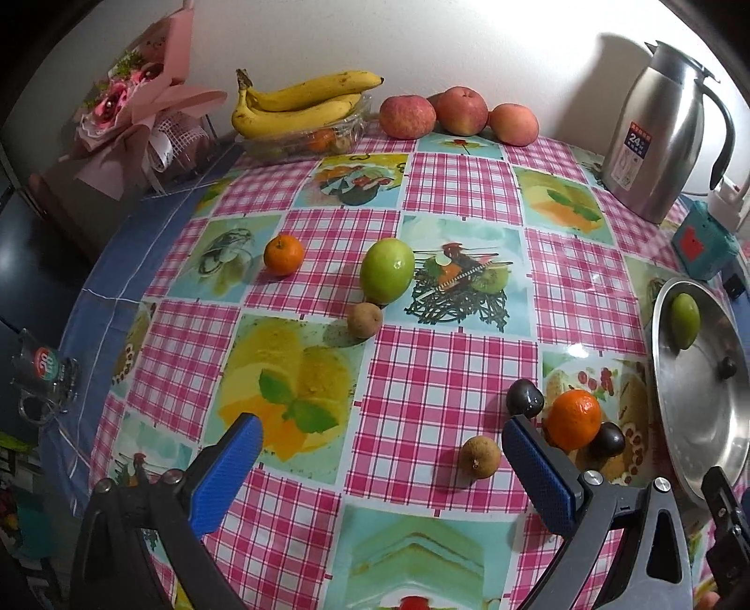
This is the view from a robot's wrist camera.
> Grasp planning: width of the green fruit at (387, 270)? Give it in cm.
3.8 centimetres, roughly.
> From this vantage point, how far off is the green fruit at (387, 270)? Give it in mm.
196 millimetres or so.
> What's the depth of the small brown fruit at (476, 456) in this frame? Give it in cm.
Looks like 14.6 centimetres.
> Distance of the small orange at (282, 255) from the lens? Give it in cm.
Looks like 22.5 centimetres.
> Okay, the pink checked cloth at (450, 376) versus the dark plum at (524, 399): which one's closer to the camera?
Pretty sure it's the dark plum.
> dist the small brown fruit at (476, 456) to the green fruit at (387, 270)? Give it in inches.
Around 5.2 inches, point to point.
